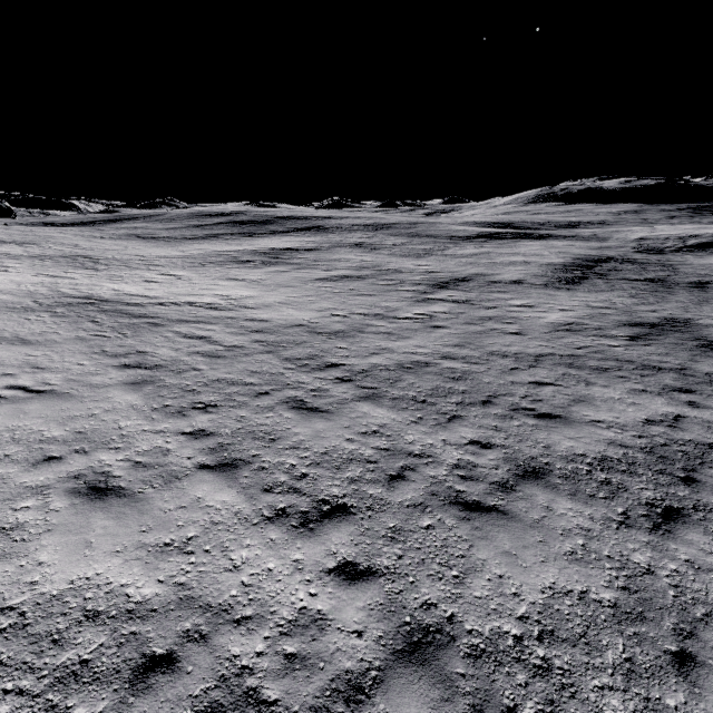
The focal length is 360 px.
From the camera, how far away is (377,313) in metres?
17.1

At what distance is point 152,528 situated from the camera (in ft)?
16.5

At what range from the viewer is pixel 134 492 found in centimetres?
557

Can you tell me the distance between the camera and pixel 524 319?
16750 mm

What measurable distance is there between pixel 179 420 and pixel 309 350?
5.27 meters

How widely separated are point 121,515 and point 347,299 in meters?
15.8

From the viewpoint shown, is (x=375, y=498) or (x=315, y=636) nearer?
(x=315, y=636)

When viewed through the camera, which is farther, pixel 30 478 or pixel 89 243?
pixel 89 243

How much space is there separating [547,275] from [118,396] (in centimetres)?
2717

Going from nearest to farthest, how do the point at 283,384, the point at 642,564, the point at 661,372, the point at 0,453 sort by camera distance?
the point at 642,564, the point at 0,453, the point at 283,384, the point at 661,372

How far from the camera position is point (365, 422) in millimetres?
8188

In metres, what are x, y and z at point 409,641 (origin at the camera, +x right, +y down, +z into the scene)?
(0.61, 3.29, 4.12)

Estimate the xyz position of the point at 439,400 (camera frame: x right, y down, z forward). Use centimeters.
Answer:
(219, 116, 941)

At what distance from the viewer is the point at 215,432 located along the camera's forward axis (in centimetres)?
731

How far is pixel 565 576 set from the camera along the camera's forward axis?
16.4ft

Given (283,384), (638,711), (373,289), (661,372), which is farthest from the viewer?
(373,289)

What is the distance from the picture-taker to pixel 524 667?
13.0 ft

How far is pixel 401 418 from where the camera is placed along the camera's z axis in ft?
28.0

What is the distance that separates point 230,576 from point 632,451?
8.31 m

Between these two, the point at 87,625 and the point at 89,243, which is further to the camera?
the point at 89,243

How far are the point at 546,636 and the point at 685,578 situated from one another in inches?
102

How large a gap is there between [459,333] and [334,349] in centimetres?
556

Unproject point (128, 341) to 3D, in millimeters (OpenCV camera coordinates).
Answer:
(-7304, -482, 11430)
